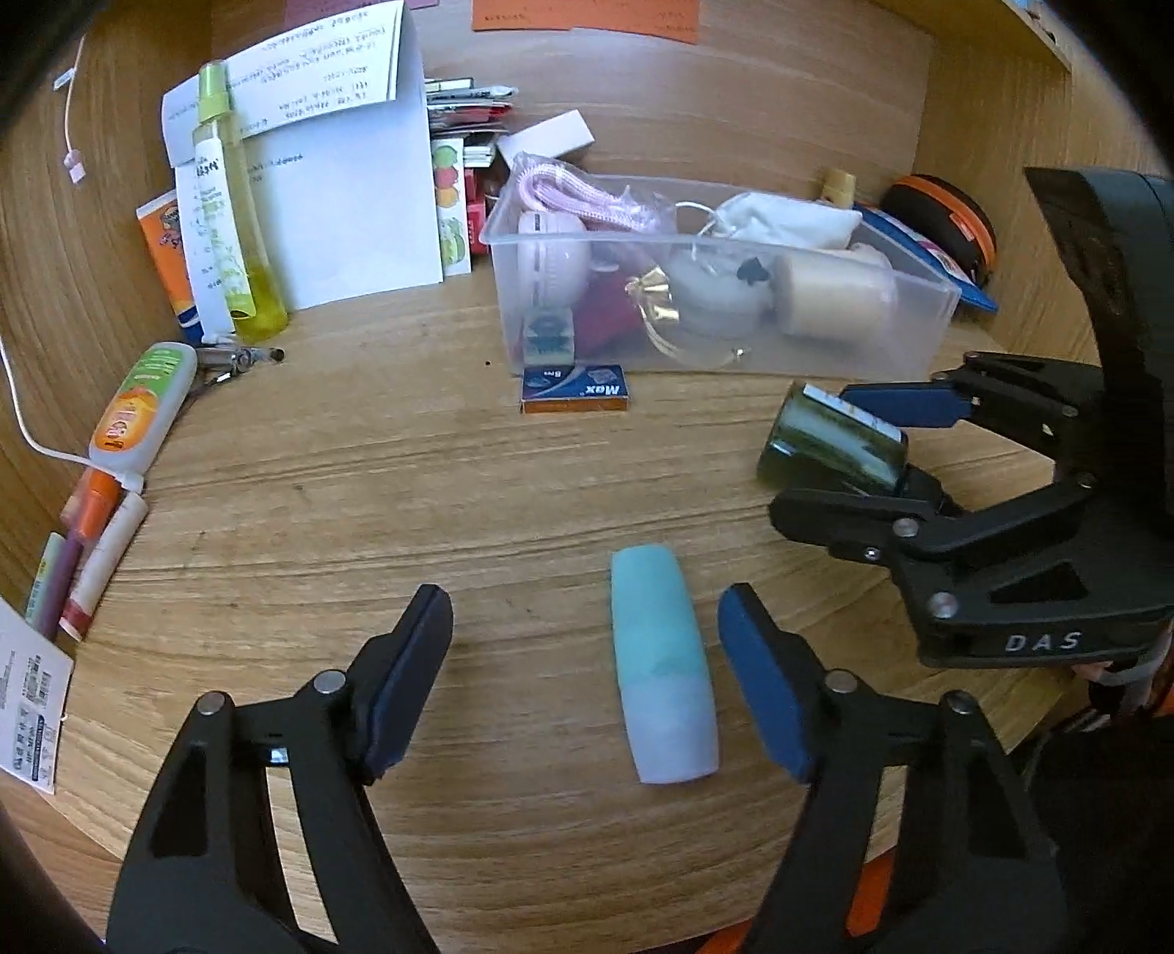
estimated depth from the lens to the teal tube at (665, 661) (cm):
11.0
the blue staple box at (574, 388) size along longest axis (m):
0.048
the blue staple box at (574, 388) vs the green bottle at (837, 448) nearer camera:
green bottle
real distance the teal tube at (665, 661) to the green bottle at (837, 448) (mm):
94
